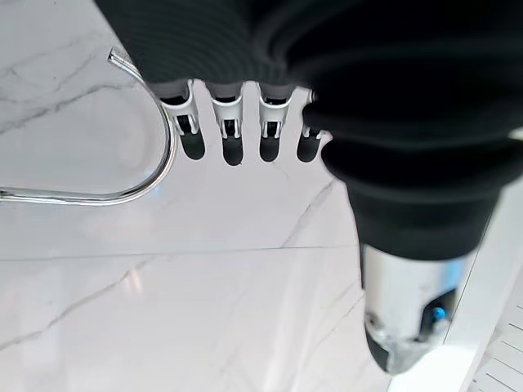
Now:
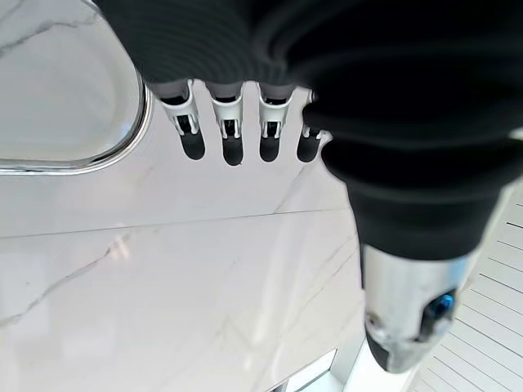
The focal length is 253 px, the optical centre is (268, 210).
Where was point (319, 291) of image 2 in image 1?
[330, 333]
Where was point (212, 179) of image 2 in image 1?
[224, 213]
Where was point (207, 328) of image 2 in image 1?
[211, 364]
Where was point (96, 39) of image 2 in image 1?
[133, 98]
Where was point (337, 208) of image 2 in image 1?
[347, 246]
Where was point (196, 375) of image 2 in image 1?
out of view
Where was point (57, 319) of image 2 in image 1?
[71, 340]
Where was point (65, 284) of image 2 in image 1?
[83, 306]
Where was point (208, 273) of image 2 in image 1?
[216, 305]
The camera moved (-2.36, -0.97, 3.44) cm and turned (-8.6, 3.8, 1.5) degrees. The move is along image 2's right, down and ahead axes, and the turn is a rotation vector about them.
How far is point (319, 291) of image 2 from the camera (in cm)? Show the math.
Match in image 1: (330, 333)
Lens distortion: small
Without the rotation = (330, 333) rotated by (8.6, -3.8, -1.5) degrees = (312, 286)
Disparity in x = 312 - 319 = -7 px, too small to triangulate
Depth ≈ 99.3 cm
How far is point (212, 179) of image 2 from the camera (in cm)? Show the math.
Match in image 1: (224, 213)
Lens distortion: small
Without the rotation = (224, 213) rotated by (8.6, -3.8, -1.5) degrees = (206, 176)
Disparity in x = 206 - 212 = -6 px, too small to triangulate
Depth ≈ 52.1 cm
